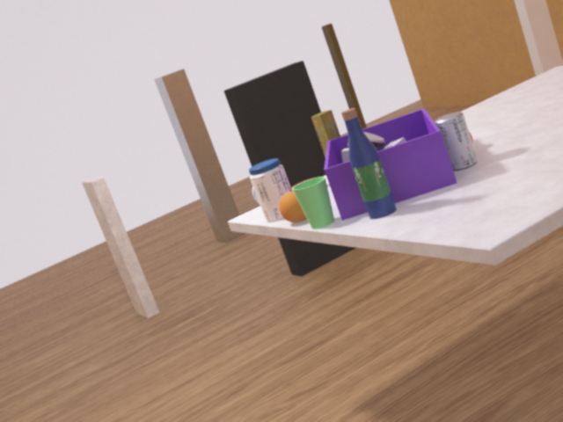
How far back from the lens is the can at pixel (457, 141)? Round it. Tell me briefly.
About 1.8 metres from the camera.
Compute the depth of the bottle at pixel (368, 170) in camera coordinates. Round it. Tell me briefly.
1.7 metres.
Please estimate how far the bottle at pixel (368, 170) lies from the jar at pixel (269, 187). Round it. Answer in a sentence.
That's roughly 0.4 metres.
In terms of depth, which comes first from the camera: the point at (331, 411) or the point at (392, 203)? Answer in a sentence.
The point at (392, 203) is closer to the camera.
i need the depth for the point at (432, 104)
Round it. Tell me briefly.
Approximately 6.9 metres.
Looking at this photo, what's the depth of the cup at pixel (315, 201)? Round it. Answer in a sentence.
It's 1.8 metres away.
